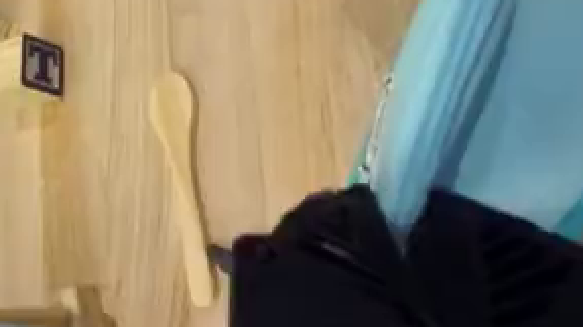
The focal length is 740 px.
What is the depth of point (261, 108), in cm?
32.8
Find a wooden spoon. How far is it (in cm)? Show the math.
Position in the image: (179, 183)
Edge pixels: (168, 73), (194, 304)
Apparent size = √((194 − 168)² + (304 − 73)²) = 232 px
Physical size ≈ 10.9 cm
Distance = focal length × physical size / apparent size = 740 × 10.9 / 232 = 34.8 cm
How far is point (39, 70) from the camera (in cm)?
38.6
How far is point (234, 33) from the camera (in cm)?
34.2
